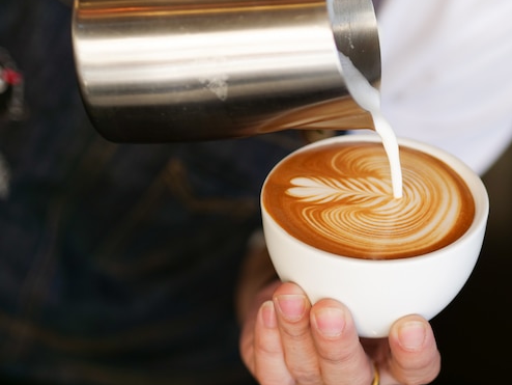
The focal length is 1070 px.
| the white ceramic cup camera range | 45.6 cm |
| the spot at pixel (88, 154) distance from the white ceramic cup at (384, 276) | 26.7 cm |
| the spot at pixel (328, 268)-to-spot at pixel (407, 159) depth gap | 8.1 cm |
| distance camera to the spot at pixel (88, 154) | 65.3 cm |
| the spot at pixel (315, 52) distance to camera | 44.0 cm |
